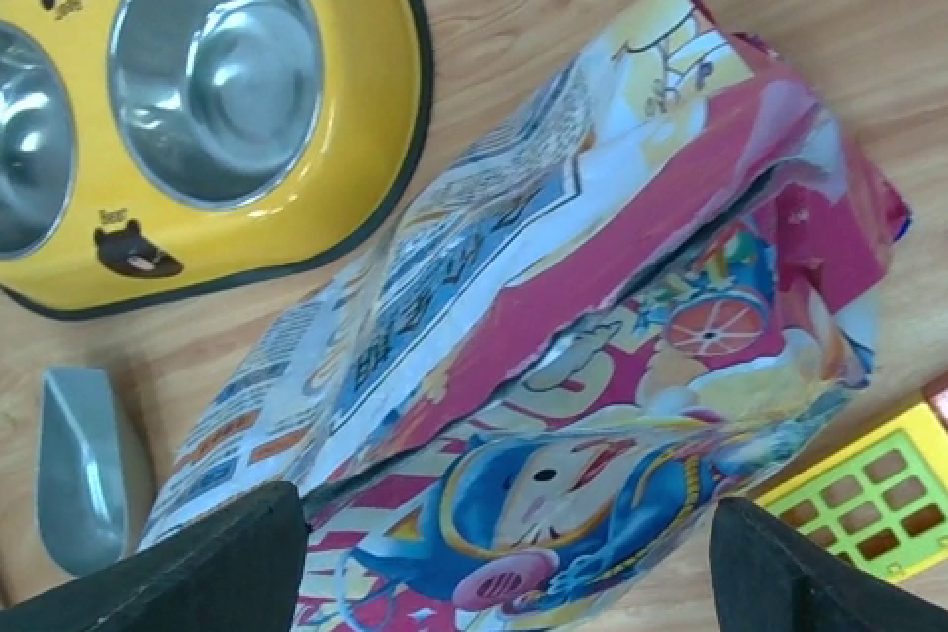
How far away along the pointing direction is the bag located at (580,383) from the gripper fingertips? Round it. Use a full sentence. Ignoring sideways offset, the bag located at (580,383) is ahead of the fingertips along the approach axis by 4 centimetres.
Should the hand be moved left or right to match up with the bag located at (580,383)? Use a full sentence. Relative to my fingers, the bag located at (580,383) is on my right.
